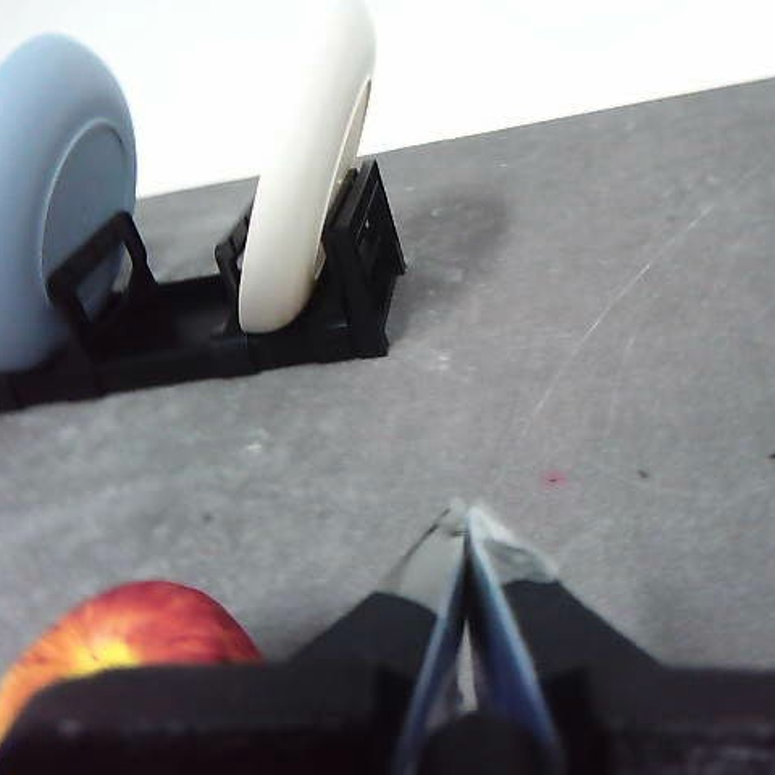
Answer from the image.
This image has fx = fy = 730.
Tapping the plate at [44, 160] on its right edge sends it which way, toward the centre or away from the centre of the image?
away from the centre
Relative to the gripper in the camera image, which side does the apple occupy, right or left?
left
Should the camera pan left to bring the apple to the centre of the shot?
yes
